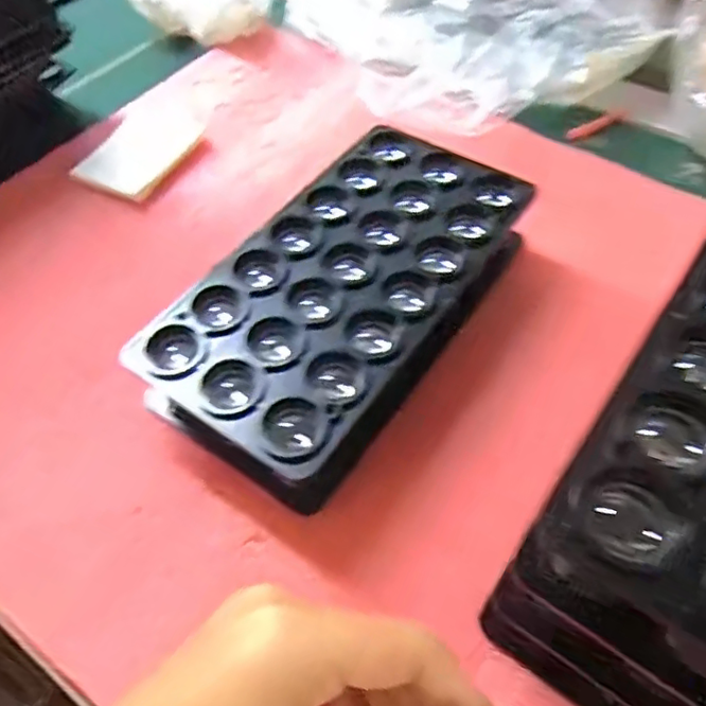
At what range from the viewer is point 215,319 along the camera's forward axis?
0.887ft

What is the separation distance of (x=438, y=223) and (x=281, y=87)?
207mm

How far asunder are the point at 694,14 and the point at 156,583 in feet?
1.37

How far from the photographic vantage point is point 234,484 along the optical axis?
26.5cm

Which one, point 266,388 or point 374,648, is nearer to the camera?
point 374,648

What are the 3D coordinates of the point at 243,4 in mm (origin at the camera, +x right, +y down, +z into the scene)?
(-81, -257, 457)

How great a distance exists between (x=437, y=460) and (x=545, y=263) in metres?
0.13

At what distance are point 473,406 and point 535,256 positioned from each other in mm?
103

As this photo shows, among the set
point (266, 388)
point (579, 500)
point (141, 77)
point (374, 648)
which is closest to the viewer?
point (579, 500)

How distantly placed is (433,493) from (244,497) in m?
0.08

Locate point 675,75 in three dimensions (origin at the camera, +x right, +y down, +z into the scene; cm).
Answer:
(19.5, -16.8, 37.4)

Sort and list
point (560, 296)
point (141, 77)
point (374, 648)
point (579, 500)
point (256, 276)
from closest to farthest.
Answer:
point (579, 500), point (374, 648), point (256, 276), point (560, 296), point (141, 77)

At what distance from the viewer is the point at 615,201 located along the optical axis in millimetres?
366

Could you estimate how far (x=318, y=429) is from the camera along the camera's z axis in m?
0.24

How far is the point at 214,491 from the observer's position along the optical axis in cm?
26.3

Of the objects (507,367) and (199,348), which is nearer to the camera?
(199,348)

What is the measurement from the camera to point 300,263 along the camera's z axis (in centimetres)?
28.8

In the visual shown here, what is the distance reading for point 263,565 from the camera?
0.24m

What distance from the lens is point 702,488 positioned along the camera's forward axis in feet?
0.49

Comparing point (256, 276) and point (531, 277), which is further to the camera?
point (531, 277)

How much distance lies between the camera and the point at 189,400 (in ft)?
0.82

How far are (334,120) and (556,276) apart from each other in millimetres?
189

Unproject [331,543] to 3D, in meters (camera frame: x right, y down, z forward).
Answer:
(-0.009, 0.077, 0.251)
